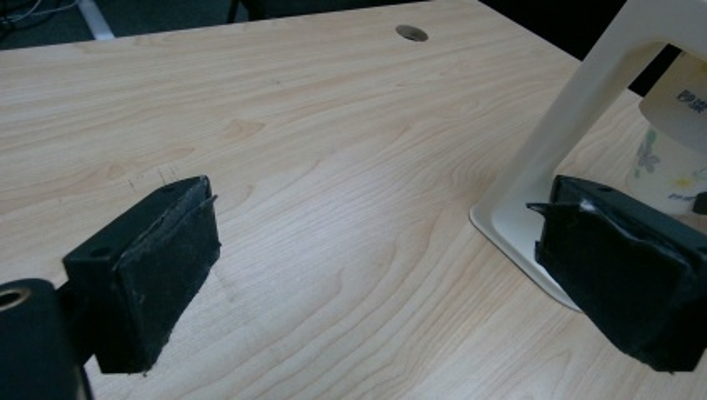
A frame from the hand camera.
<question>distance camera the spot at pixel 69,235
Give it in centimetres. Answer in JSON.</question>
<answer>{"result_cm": 22.5}</answer>
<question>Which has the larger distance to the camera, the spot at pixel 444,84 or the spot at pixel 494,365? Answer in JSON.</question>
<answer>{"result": "spot at pixel 444,84"}</answer>
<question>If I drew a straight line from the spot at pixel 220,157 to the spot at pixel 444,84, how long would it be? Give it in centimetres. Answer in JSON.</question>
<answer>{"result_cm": 29.0}</answer>
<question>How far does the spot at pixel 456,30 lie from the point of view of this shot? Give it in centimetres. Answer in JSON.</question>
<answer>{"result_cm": 56.7}</answer>
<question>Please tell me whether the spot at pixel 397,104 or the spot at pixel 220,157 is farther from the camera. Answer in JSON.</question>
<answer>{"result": "spot at pixel 397,104"}</answer>
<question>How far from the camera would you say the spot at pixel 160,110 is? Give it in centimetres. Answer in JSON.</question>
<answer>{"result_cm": 31.4}</answer>
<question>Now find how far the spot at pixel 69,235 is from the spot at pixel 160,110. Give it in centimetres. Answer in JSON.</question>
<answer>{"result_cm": 13.4}</answer>
